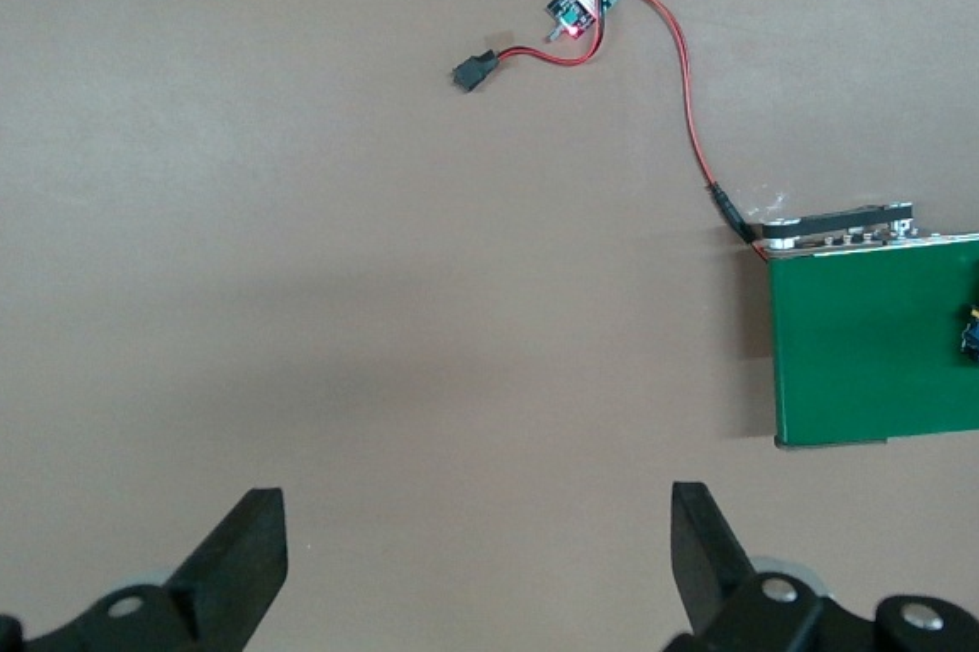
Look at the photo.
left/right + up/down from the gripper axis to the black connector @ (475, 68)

3.0 cm left; 17.8 cm up

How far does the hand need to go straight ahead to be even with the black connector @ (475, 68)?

roughly 38.1 cm

